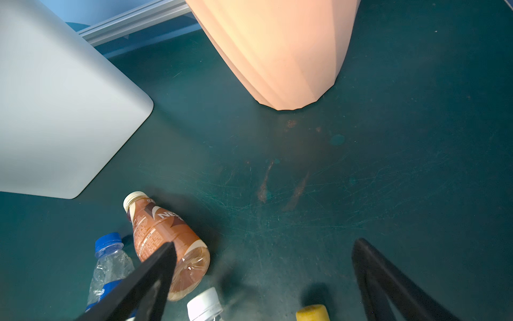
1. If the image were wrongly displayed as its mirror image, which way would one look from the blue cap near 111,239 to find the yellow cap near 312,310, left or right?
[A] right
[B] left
[B] left
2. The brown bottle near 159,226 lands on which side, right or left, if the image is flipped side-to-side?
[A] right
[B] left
[A] right
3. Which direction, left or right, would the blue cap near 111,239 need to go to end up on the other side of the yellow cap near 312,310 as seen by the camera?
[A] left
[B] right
[B] right
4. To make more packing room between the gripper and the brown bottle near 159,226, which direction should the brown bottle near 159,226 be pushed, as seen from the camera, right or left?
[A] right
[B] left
[B] left
